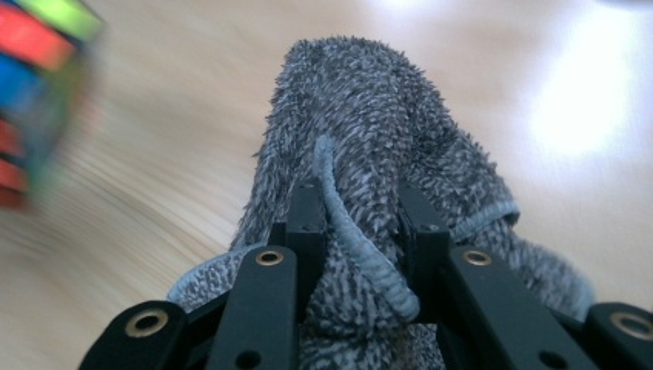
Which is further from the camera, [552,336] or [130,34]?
[130,34]

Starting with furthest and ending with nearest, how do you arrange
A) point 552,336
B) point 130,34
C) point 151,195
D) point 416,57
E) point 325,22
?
point 130,34 > point 325,22 > point 416,57 > point 151,195 > point 552,336

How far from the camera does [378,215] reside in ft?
0.270

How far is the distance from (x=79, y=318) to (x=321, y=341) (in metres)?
0.134

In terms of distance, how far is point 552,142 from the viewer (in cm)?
17.5

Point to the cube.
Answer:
(36,93)

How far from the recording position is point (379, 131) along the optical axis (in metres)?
0.095

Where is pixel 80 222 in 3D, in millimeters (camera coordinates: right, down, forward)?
(-134, 21, 182)

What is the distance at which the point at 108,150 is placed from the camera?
21.8 centimetres

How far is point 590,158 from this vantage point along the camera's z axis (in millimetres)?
165

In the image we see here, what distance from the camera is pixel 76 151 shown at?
22.2 cm

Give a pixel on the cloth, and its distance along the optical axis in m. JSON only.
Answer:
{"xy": [362, 191], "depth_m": 0.086}

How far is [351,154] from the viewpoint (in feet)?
0.304

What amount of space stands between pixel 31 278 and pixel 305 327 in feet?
0.548

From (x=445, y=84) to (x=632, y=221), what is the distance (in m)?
0.122

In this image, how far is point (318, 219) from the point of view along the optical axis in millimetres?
78

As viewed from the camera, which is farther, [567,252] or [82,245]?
[82,245]

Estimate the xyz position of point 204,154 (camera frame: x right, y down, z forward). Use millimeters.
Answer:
(-74, -18, 203)

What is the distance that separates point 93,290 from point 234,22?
261 millimetres
